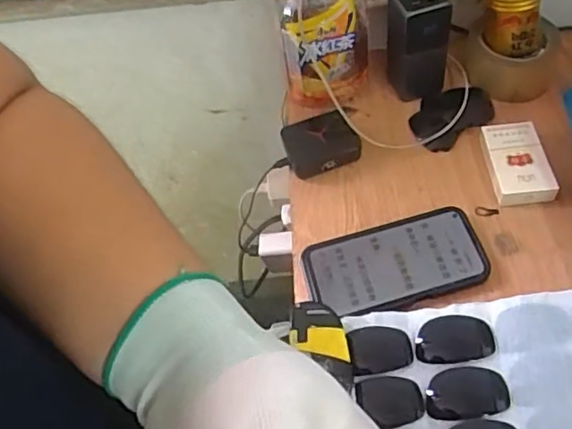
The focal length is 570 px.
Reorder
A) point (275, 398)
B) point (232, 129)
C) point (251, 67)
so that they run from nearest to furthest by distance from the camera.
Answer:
point (275, 398) < point (251, 67) < point (232, 129)

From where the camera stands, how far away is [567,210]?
551 millimetres

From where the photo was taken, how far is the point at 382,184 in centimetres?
58.9

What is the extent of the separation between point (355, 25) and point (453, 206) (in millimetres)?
211

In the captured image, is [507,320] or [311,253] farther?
[311,253]

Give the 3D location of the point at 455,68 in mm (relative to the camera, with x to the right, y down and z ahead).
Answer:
(205, -176, 660)

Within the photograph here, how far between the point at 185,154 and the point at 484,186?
1.601 ft

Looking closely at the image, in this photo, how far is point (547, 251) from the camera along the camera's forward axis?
532 mm

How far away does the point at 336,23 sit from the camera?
55.2cm

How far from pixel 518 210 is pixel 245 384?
0.421m

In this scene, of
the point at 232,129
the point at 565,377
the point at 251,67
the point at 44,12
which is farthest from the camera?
the point at 232,129

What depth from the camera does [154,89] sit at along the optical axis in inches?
30.69

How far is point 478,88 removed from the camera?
0.634 meters

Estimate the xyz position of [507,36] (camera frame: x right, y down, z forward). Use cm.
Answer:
(24.3, -19.5, 58.9)

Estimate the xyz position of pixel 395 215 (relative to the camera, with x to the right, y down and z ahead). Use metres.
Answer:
(0.109, 0.000, 0.564)

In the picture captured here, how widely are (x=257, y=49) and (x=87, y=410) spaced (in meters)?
0.515

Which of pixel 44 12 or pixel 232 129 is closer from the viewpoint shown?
pixel 44 12

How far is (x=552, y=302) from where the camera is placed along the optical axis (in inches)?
16.21

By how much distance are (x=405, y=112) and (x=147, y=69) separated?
1.117ft

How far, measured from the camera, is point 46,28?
2.129 ft

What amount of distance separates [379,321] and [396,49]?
32.3cm

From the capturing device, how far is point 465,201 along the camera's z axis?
564 mm

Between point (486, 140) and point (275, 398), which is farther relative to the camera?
point (486, 140)
